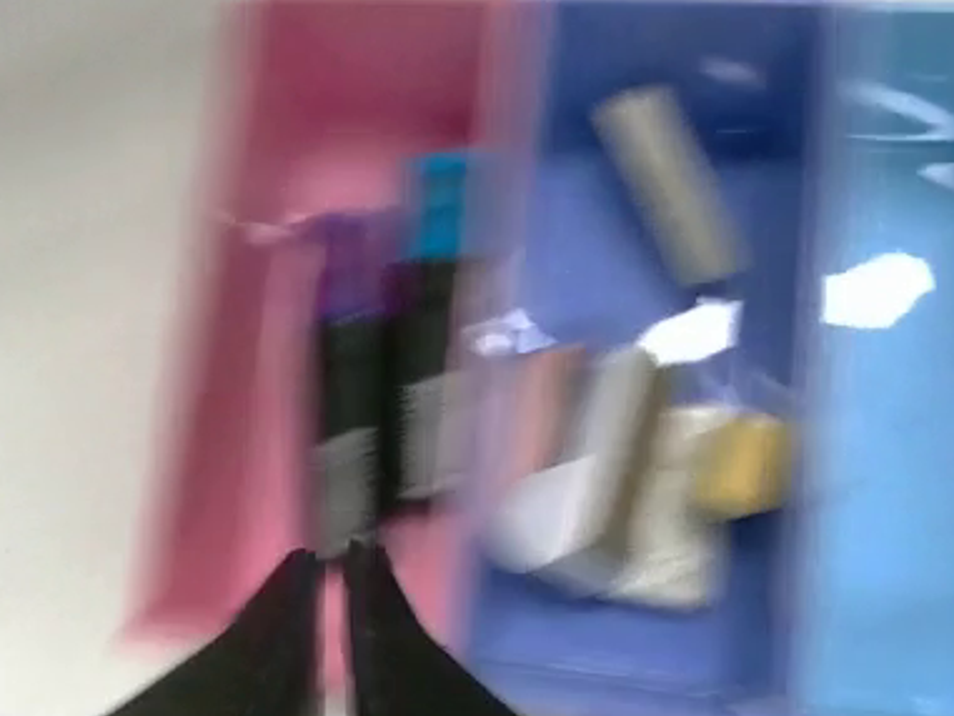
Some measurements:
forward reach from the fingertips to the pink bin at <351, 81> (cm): 18.0
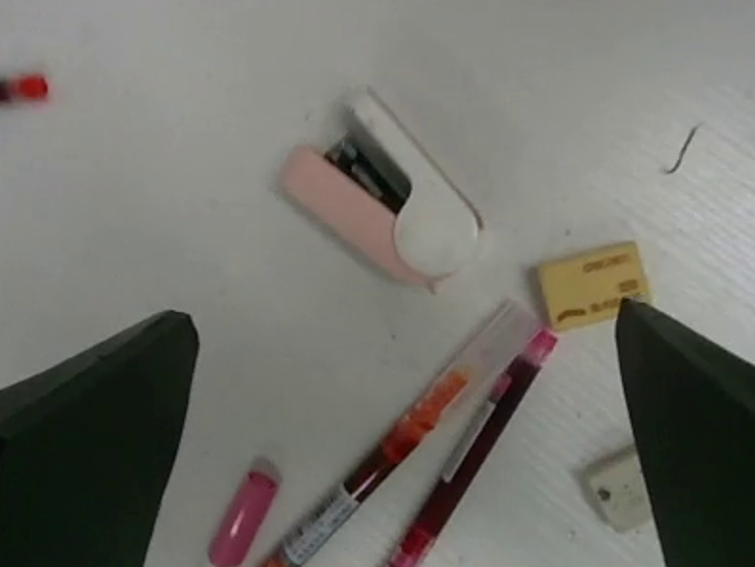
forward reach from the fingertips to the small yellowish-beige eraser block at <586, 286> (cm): 5.6
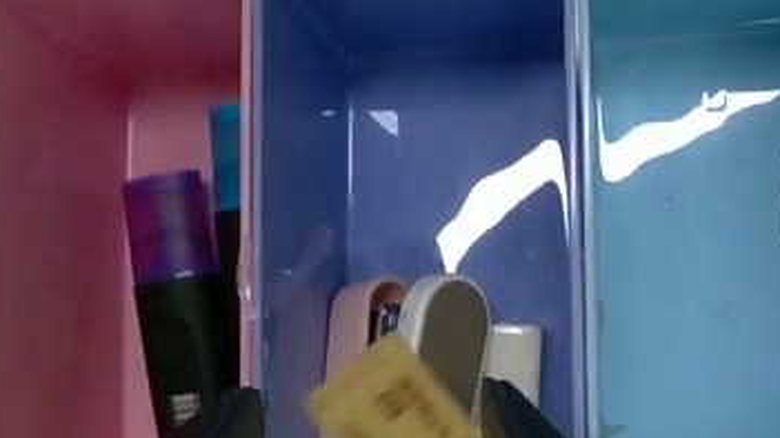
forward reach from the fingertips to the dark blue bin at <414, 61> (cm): 14.0
